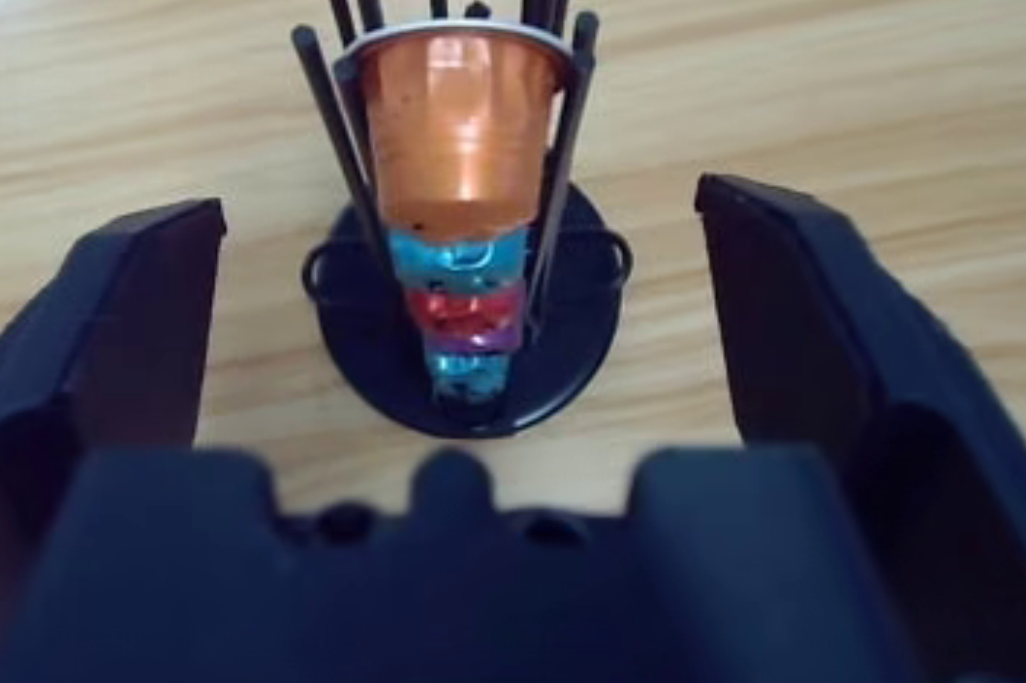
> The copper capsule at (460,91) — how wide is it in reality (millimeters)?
Best guess: 26 mm.
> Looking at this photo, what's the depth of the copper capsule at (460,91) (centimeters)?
It's about 11.8 cm away.
